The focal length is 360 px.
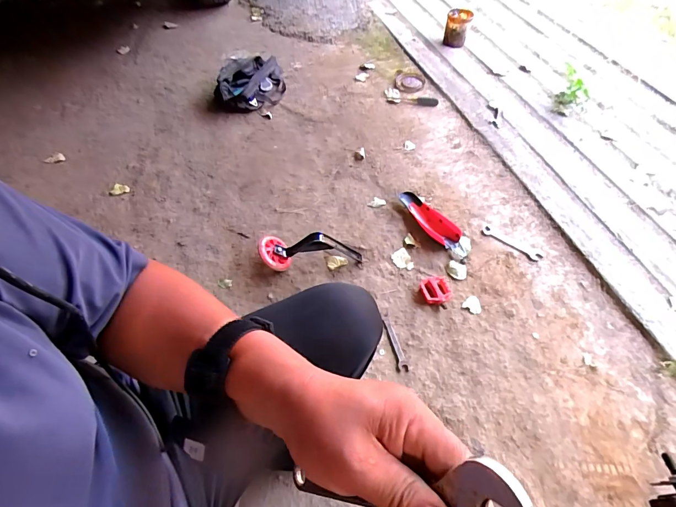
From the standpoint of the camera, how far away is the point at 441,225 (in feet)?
3.677

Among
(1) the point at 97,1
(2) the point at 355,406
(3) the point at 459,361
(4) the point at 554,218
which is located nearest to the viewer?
(2) the point at 355,406

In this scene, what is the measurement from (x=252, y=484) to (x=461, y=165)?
3.702ft

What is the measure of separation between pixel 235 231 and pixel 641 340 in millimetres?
1134

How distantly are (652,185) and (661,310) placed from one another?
0.500 metres

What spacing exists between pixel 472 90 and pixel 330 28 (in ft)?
2.911

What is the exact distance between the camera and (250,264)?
1063 millimetres

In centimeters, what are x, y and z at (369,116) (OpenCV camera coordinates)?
(12.8, -55.5, 146.7)

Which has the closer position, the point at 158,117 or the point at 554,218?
the point at 554,218

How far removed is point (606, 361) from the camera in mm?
890

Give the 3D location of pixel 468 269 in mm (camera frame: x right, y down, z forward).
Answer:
(374, 45, 1043)

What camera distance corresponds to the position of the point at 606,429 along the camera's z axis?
79.9cm

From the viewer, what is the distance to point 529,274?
1.027m

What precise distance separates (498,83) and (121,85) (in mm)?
1582

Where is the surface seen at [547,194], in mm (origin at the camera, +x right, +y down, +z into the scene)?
(673, -191, 1168)

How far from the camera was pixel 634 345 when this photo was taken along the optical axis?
90.3cm

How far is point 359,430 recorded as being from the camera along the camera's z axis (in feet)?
0.682

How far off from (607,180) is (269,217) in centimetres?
112.6

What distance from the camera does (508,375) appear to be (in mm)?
869

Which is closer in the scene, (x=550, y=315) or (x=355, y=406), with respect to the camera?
(x=355, y=406)

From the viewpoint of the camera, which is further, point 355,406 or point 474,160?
point 474,160

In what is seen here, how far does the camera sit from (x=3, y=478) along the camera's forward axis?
0.179 m

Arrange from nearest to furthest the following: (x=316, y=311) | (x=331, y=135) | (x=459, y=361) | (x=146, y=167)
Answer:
(x=316, y=311)
(x=459, y=361)
(x=146, y=167)
(x=331, y=135)
